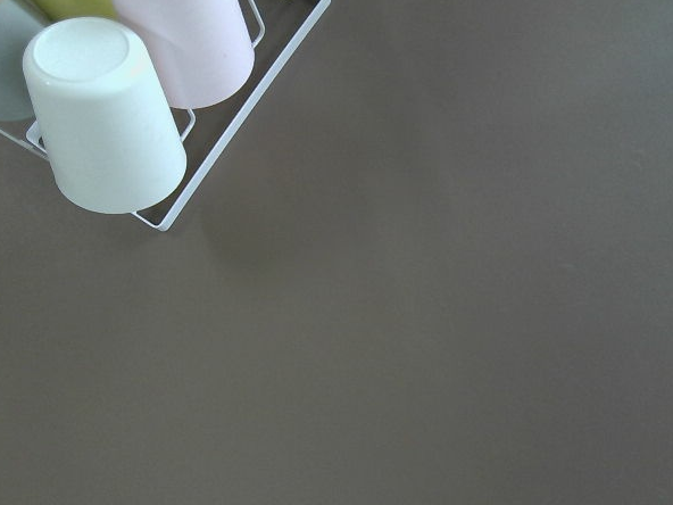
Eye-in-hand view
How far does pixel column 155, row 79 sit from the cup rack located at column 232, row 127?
14 centimetres
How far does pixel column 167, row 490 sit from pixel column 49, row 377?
12 centimetres
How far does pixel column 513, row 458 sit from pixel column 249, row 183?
28 centimetres
